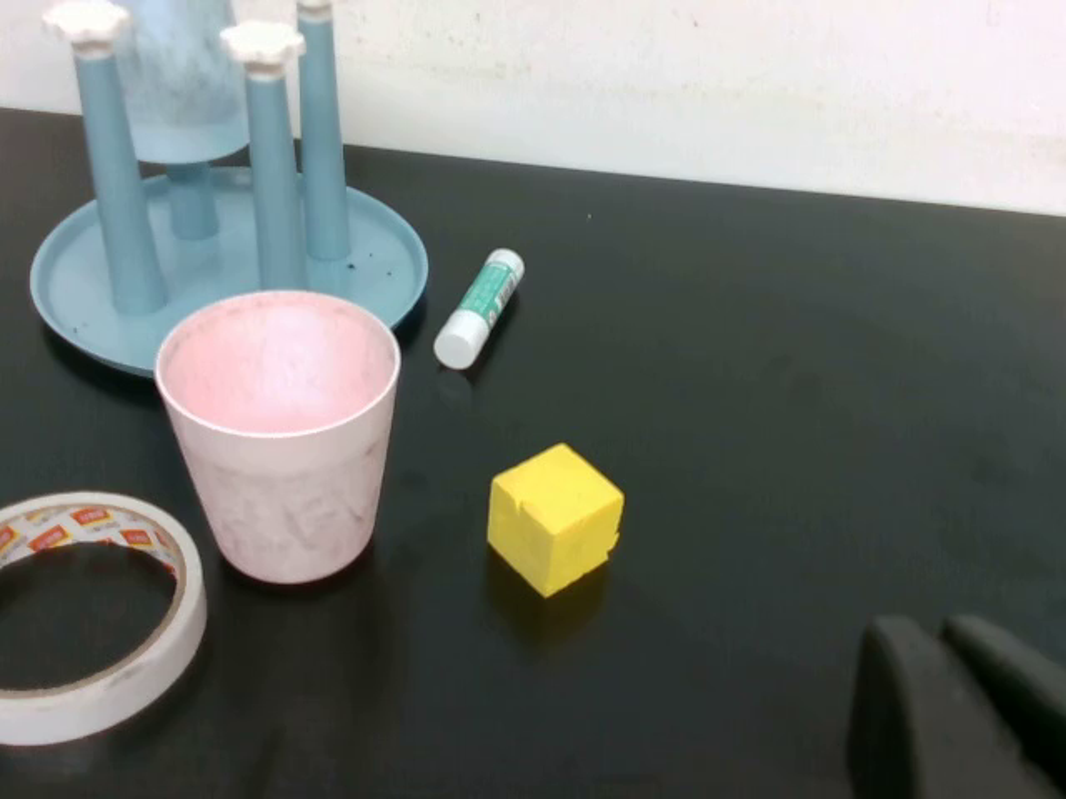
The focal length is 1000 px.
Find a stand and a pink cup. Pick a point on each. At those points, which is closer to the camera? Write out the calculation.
Stand: pixel (67, 292), depth ~ 45.2 cm
Pink cup: pixel (285, 440), depth ~ 30.3 cm
Comparison: 30.3 < 45.2
Closer: pink cup
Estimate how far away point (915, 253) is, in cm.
57.2
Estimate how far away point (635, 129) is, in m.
0.59
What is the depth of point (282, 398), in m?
0.36
